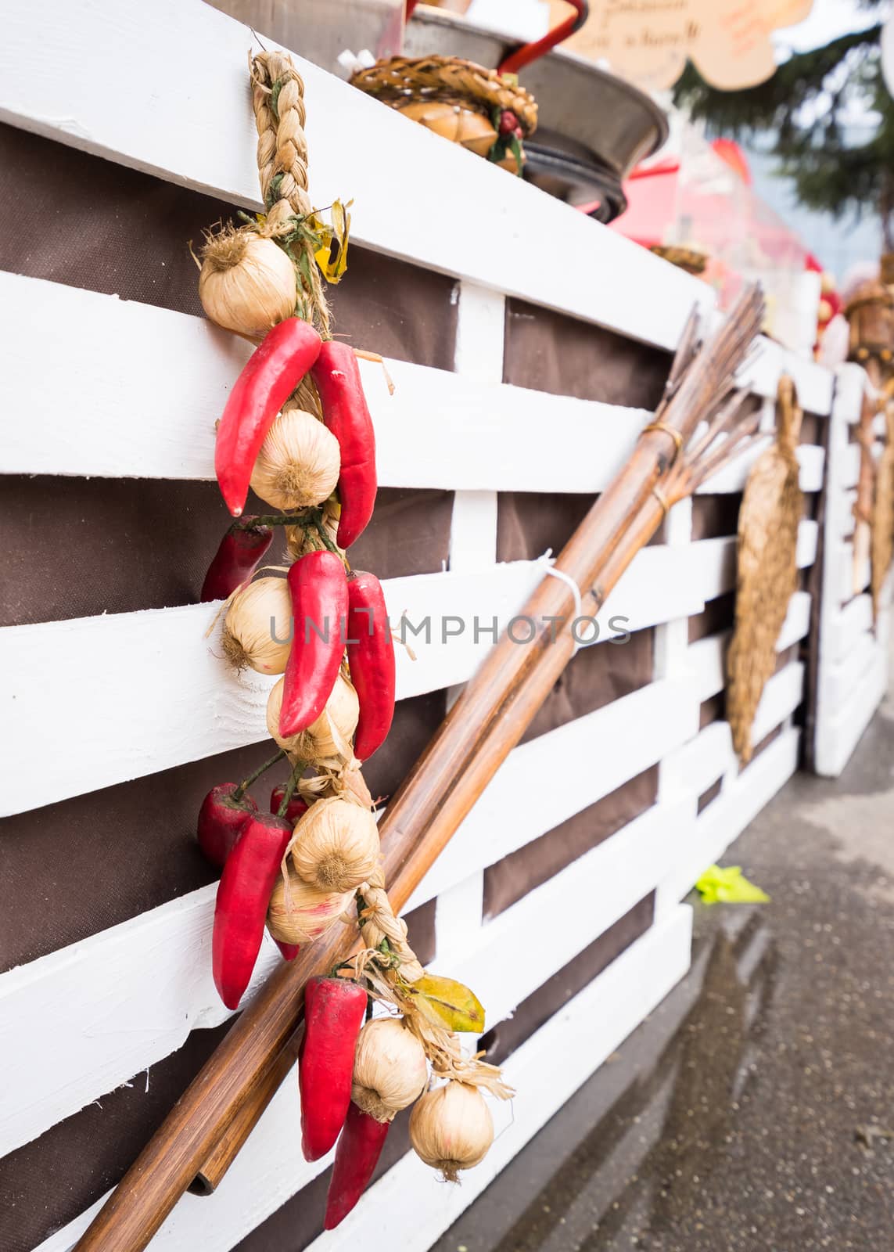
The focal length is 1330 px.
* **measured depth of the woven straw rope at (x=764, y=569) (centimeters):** 189.2
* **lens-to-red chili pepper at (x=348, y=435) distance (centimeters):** 82.8
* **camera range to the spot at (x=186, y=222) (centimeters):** 86.3
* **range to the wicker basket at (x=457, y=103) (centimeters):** 107.1
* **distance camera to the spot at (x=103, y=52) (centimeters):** 78.4
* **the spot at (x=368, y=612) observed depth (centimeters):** 85.1
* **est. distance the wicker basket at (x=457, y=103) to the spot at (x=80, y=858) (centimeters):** 65.6
